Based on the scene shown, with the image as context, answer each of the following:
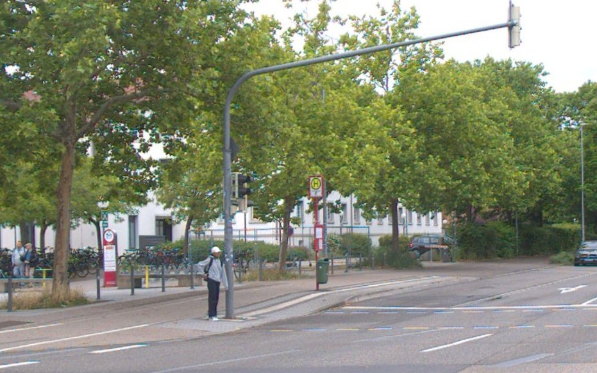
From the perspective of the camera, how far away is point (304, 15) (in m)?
39.5

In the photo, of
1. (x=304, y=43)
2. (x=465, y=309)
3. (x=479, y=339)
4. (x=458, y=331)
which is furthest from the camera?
(x=304, y=43)

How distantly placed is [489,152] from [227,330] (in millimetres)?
31152

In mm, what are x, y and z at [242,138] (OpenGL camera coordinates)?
(-1585, 1298, -30050)

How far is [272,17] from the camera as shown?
38613mm

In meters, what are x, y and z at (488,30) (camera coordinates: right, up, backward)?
(4.01, 3.13, -21.71)

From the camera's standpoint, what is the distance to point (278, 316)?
82.9 ft

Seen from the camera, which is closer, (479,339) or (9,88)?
(479,339)

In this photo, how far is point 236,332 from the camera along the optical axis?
2182 centimetres

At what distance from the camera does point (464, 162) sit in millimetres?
49034

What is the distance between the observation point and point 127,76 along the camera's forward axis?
30497mm

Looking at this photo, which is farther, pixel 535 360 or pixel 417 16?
pixel 417 16

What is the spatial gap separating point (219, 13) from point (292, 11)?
644 inches

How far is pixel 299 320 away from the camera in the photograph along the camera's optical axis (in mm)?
24672

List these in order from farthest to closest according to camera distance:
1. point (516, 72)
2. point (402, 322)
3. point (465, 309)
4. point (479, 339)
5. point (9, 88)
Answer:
point (516, 72) → point (465, 309) → point (9, 88) → point (402, 322) → point (479, 339)

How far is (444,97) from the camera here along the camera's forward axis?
5084cm

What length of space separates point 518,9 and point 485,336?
752 centimetres

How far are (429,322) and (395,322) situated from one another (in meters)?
0.94

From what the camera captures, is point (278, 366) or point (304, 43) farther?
point (304, 43)

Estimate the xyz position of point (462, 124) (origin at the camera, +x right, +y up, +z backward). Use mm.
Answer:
(7692, 2813, -48448)

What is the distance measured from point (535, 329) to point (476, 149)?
111ft

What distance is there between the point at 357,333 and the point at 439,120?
28.6 metres

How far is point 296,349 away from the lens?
654 inches
